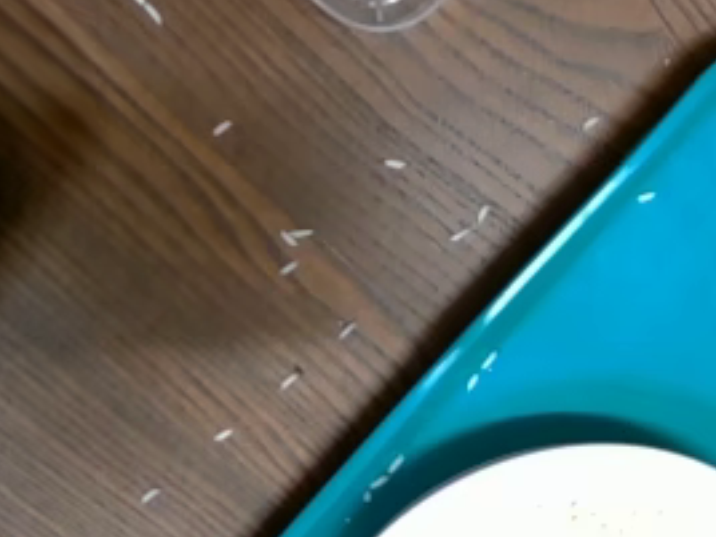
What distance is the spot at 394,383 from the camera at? 27.5 cm
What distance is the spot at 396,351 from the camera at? 27.3 cm
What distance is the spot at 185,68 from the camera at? 25.1 cm
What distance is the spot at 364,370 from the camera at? 27.3 cm
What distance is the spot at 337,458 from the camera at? 27.7 cm
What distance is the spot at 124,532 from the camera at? 27.6 cm
